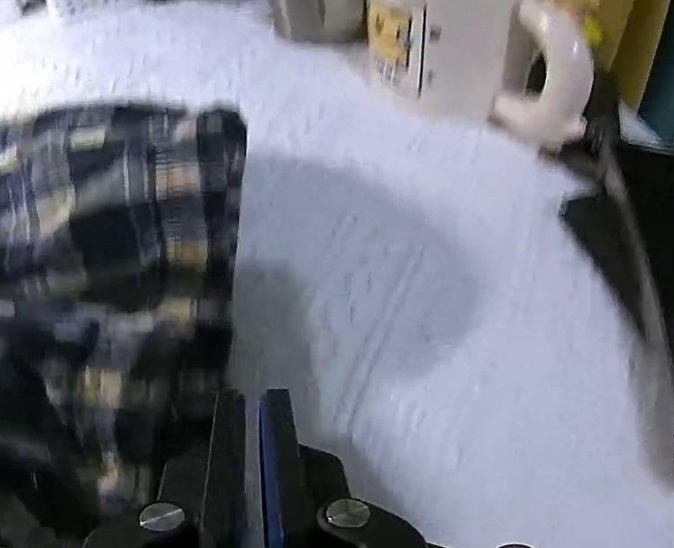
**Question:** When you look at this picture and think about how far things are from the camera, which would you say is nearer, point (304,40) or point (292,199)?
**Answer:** point (292,199)

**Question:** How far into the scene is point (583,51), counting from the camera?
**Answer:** 22.2 centimetres

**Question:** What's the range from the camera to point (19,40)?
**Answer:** 40.5 centimetres

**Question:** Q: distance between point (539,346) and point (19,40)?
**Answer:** 48.3 centimetres

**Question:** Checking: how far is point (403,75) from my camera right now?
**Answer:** 28.0 centimetres

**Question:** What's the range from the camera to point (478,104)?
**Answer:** 27.9 centimetres

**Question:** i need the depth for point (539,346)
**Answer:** 19.4 centimetres

